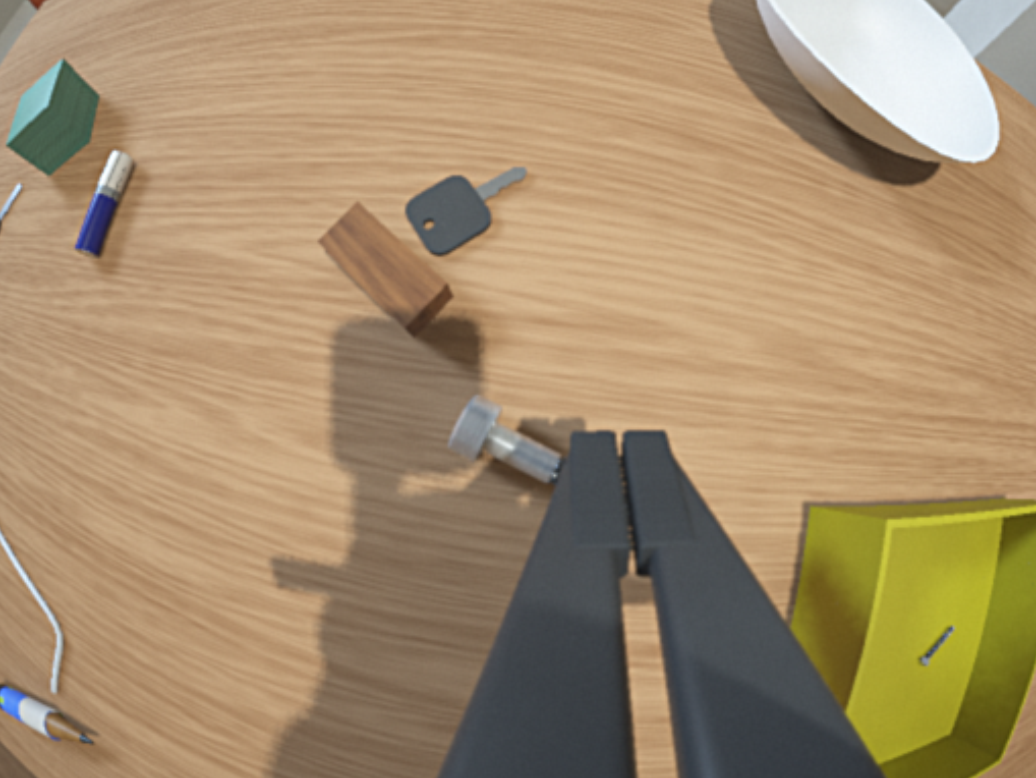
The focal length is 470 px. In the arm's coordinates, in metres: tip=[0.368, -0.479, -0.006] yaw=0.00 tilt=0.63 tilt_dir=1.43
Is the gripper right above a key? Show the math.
Key: at (456, 210)
Where the gripper would land, going straight down: (583, 443)
Gap right in the picture ≈ -0.044 m
Gap up in the picture ≈ 0.078 m
Picture right, in the arm's axes = (cos(yaw), sin(yaw)) = (cos(0.00), sin(0.00)) = (1.000, 0.000)
Picture up, in the arm's axes = (-sin(yaw), cos(yaw)) = (0.000, 1.000)
Move = gap right × picture right + gap up × picture up = -0.044 × (1.000, 0.000) + 0.078 × (0.000, 1.000) = (-0.044, 0.078) m
Target = tip + move = (0.368, -0.479) + (-0.044, 0.078) = (0.324, -0.401) m
Distance to move = √((-0.044)² + 0.078²) = 0.090 m
Lined up (within 0.02 m)? 0.090 ≥ 0.02, so no
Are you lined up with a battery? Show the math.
Battery: at (104, 204)
Where the gripper would land, going straight down: (583, 443)
Gap right in the picture ≈ -0.218 m
Gap up in the picture ≈ 0.091 m
Picture right, in the arm's axes = (cos(yaw), sin(yaw)) = (cos(0.00), sin(0.00)) = (1.000, 0.000)
Picture up, in the arm's axes = (-sin(yaw), cos(yaw)) = (0.000, 1.000)
Move = gap right × picture right + gap up × picture up = -0.218 × (1.000, 0.000) + 0.091 × (0.000, 1.000) = (-0.218, 0.091) m
Target = tip + move = (0.368, -0.479) + (-0.218, 0.091) = (0.150, -0.388) m
Distance to move = √((-0.218)² + 0.091²) = 0.236 m
Lined up (within 0.02 m)? 0.236 ≥ 0.02, so no
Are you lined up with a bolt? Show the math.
Bolt: at (501, 442)
Where the gripper would land, going straight down: (583, 443)
Gap right in the picture ≈ -0.025 m
Gap up in the picture ≈ 0.000 m
Picture right, in the arm's axes = (cos(yaw), sin(yaw)) = (cos(0.00), sin(0.00)) = (1.000, 0.000)
Picture up, in the arm's axes = (-sin(yaw), cos(yaw)) = (0.000, 1.000)
Move = gap right × picture right + gap up × picture up = -0.025 × (1.000, 0.000) + 0.000 × (0.000, 1.000) = (-0.025, 0.000) m
Target = tip + move = (0.368, -0.479) + (-0.025, 0.000) = (0.343, -0.479) m
Distance to move = √((-0.025)² + 0.000²) = 0.025 m
Lined up (within 0.02 m)? 0.025 ≥ 0.02, so no
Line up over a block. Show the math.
Block: at (387, 269)
Where the gripper would land, going straight down: (583, 443)
Gap right in the picture ≈ -0.063 m
Gap up in the picture ≈ 0.051 m
Picture right, in the arm's axes = (cos(yaw), sin(yaw)) = (cos(0.00), sin(0.00)) = (1.000, 0.000)
Picture up, in the arm's axes = (-sin(yaw), cos(yaw)) = (0.000, 1.000)
Move = gap right × picture right + gap up × picture up = -0.063 × (1.000, 0.000) + 0.051 × (0.000, 1.000) = (-0.063, 0.051) m
Target = tip + move = (0.368, -0.479) + (-0.063, 0.051) = (0.305, -0.428) m
Distance to move = √((-0.063)² + 0.051²) = 0.081 m
Already lined up (within 0.02 m)? 0.081 ≥ 0.02, so no
